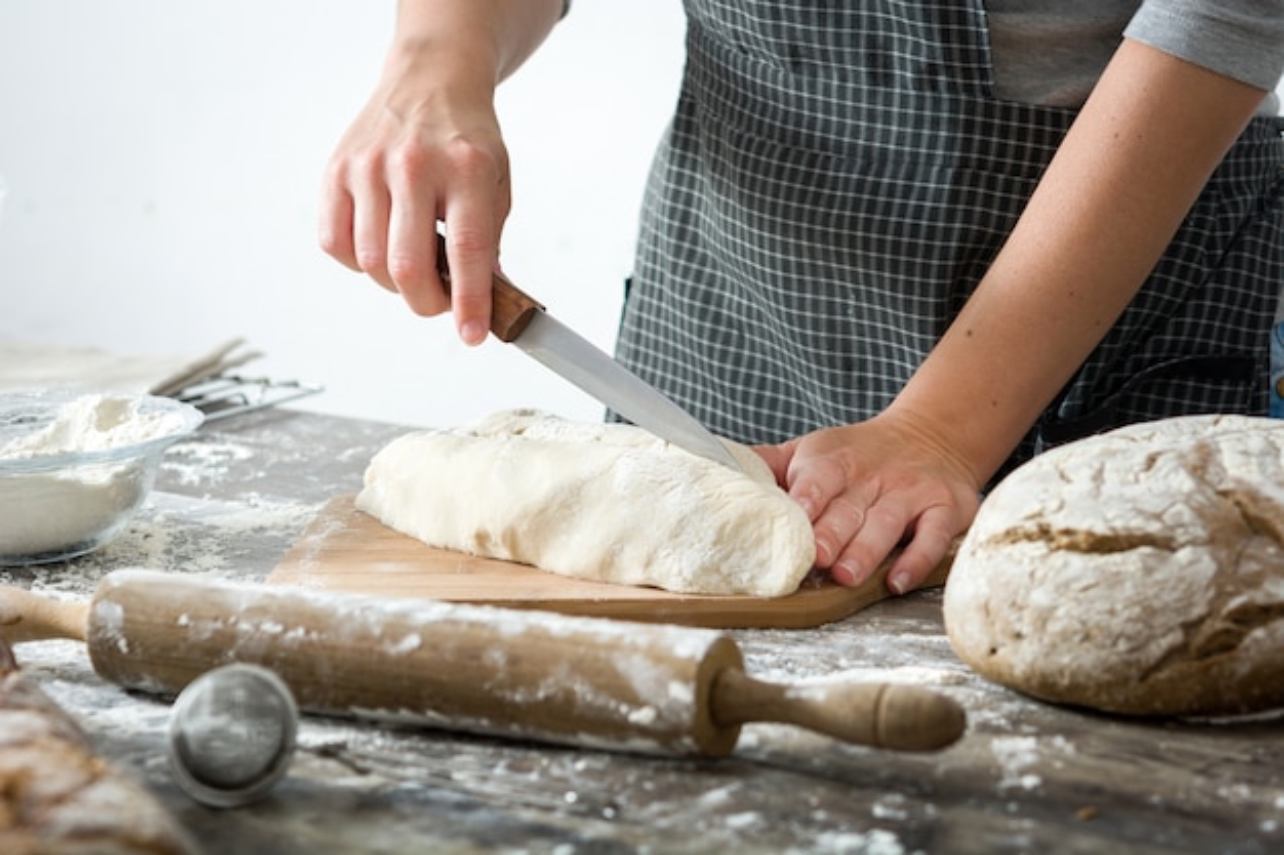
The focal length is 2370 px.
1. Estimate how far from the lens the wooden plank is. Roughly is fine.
125 centimeters
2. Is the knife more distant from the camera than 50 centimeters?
Yes
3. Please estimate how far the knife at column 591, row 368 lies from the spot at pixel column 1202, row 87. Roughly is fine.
37 centimeters
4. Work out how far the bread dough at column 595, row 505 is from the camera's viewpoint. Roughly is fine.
128 centimeters
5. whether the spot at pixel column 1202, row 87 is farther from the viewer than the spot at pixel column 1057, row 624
Yes
